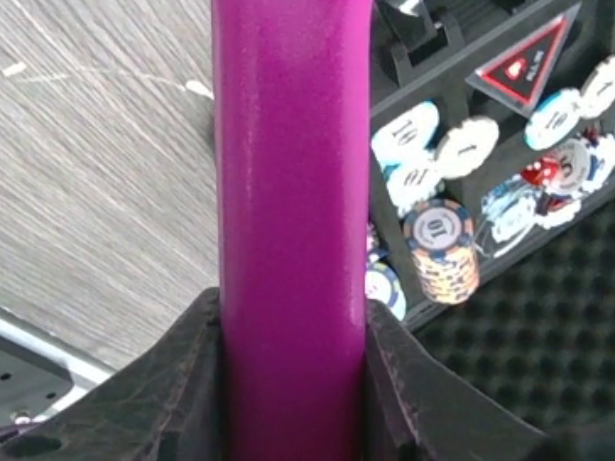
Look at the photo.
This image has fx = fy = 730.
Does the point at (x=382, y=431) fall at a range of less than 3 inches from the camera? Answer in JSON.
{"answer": false}
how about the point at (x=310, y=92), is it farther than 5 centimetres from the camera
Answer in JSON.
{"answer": true}
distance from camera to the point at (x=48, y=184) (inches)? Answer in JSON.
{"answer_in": 13.3}
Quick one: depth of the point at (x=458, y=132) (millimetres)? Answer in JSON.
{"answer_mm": 371}
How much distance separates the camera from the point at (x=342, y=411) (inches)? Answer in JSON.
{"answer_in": 4.5}
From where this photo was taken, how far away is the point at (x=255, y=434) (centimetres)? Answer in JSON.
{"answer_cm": 11.3}
